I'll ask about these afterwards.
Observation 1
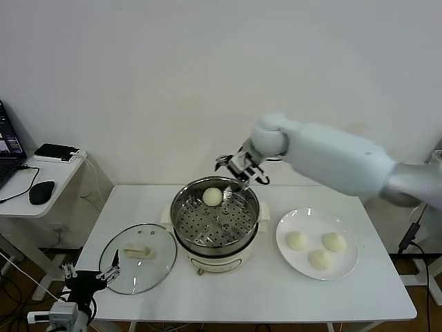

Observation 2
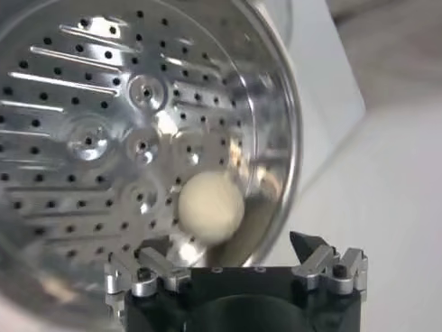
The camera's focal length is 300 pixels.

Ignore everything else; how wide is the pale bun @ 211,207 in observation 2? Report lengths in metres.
about 0.068 meters
